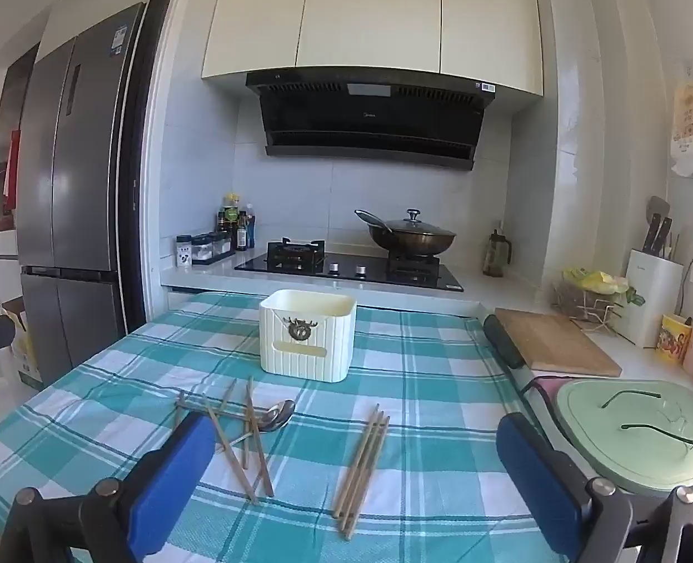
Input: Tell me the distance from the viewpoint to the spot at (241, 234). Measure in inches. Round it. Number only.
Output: 57
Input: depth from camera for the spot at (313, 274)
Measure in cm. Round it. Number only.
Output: 110
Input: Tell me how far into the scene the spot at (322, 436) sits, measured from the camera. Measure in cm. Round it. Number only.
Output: 43
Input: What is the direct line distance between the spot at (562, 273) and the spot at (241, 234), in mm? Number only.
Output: 1267
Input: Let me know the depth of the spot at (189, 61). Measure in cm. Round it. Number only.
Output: 95
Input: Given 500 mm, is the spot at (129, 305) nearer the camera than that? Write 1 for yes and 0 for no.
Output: 0
